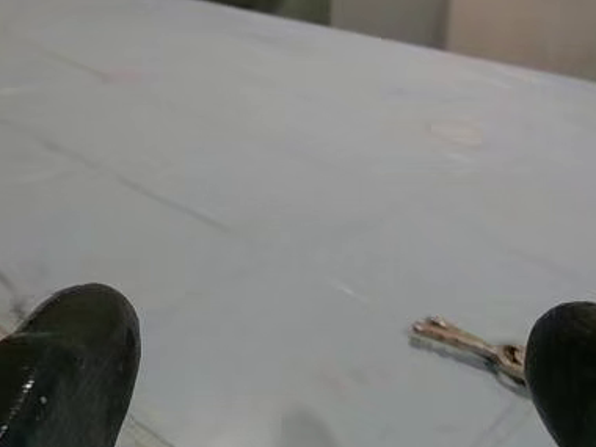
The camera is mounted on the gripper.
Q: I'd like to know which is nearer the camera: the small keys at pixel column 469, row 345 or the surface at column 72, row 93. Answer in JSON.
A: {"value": "small keys at pixel column 469, row 345"}
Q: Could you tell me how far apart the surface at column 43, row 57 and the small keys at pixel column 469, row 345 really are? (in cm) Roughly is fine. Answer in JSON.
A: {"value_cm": 38}
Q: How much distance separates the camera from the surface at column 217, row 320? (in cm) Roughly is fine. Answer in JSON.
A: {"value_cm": 23}
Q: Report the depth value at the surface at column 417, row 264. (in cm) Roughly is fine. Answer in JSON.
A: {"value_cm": 30}
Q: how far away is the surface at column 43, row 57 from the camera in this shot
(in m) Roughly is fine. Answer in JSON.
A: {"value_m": 0.47}
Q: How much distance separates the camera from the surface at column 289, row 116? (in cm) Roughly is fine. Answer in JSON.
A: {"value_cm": 46}
